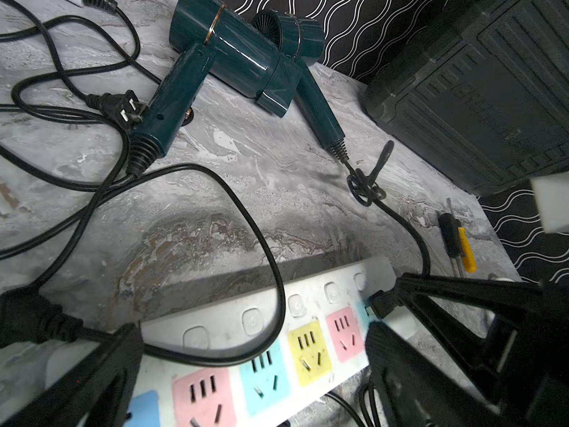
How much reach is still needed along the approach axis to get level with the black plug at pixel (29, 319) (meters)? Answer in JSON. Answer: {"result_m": 0.024}
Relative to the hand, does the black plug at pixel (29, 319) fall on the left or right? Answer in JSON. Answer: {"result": "left"}
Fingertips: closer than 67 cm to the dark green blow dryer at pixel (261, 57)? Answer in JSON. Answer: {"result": true}
